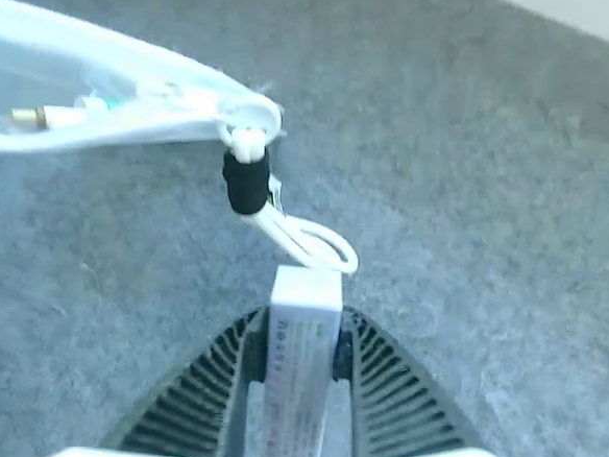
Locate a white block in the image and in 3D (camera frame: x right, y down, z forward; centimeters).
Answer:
(296, 380), at (-0.2, 3.9, 12.2)

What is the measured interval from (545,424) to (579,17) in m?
0.34

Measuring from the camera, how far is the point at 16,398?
26.7 cm

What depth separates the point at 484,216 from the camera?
0.31 metres

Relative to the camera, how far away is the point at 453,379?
0.26 meters

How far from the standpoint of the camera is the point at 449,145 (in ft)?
1.11

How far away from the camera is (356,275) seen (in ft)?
0.95

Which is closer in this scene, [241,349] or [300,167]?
[241,349]

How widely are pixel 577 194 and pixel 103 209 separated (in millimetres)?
321

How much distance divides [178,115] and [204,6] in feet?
1.06

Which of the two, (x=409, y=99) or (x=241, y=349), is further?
(x=409, y=99)

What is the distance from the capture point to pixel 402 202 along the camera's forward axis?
12.43 inches

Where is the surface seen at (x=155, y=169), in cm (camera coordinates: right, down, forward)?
(-10.6, -4.2, 34.5)

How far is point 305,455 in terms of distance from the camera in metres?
0.13

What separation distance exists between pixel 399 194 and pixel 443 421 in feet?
0.80

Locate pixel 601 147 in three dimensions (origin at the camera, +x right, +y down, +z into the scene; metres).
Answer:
(0.213, -0.058, 0.328)

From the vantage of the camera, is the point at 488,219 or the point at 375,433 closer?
the point at 375,433

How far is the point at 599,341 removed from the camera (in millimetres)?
261
